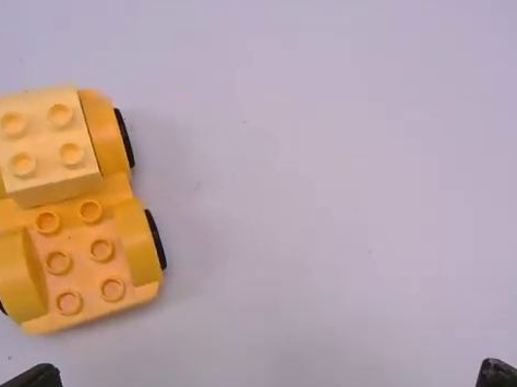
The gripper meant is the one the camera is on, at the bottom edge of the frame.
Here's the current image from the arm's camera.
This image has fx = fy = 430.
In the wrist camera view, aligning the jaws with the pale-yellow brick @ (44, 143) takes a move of 8.0 cm to the left and 3.4 cm up.
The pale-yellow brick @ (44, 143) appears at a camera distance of 15.1 cm.
